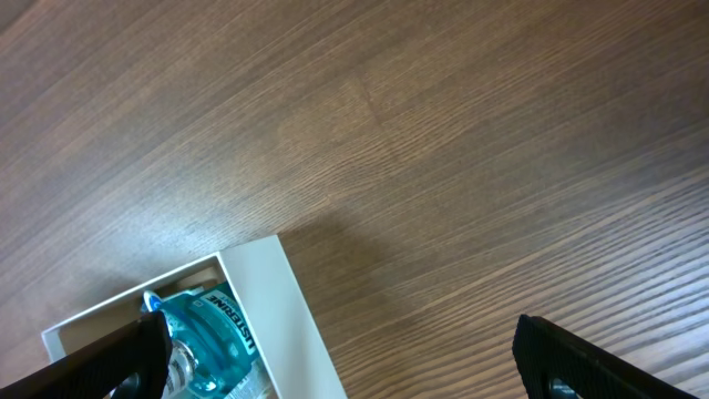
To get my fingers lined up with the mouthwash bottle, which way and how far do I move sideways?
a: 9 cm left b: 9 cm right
a
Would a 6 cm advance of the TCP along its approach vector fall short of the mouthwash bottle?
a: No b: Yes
b
